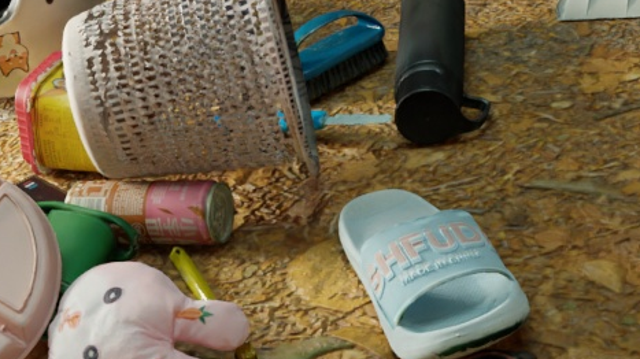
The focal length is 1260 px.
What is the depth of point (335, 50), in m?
1.280
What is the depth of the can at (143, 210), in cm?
112.8
